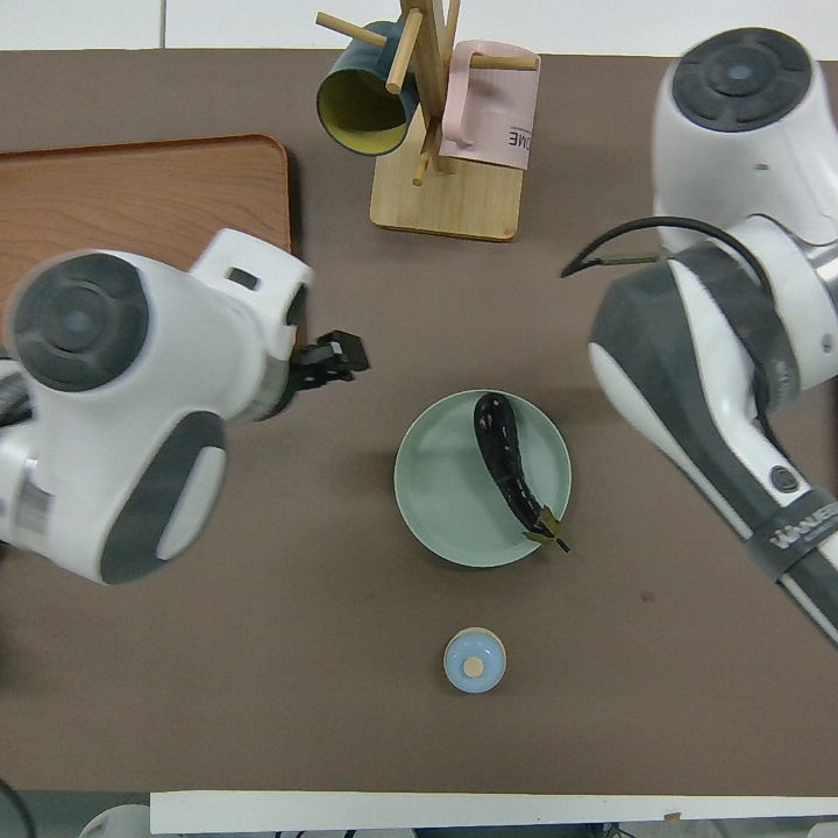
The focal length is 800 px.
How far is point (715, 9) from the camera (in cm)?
89.5
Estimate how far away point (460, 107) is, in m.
0.666
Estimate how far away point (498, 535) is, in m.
0.840
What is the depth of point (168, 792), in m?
0.813
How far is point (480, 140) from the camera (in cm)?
68.4
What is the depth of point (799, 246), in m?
0.390
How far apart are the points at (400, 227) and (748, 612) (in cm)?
55.6
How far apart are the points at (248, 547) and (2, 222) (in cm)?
45.0
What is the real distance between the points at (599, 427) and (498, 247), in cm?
22.6
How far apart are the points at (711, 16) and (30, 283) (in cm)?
80.3
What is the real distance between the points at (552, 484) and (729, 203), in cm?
46.4
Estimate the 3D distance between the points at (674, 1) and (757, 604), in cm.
67.0
